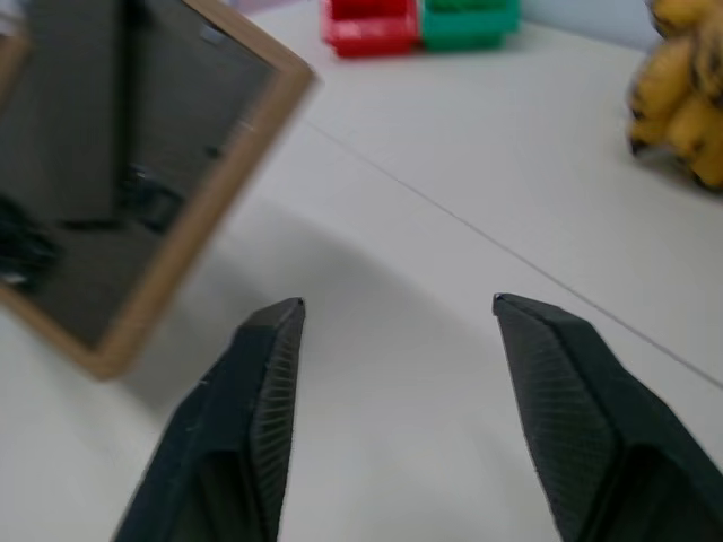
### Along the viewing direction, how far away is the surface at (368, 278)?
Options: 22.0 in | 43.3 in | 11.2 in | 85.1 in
11.2 in

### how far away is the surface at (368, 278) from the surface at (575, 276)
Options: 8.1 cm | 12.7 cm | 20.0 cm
12.7 cm

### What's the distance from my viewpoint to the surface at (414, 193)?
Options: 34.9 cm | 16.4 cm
34.9 cm

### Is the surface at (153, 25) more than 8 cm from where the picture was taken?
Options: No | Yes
Yes

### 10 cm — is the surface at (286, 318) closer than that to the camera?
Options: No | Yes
Yes

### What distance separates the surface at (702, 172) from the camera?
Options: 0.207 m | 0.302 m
0.302 m

